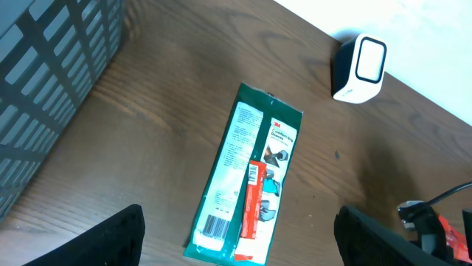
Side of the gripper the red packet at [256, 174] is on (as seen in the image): right
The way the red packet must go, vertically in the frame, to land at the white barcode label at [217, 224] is down.
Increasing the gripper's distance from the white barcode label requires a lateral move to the right.
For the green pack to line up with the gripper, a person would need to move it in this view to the left.
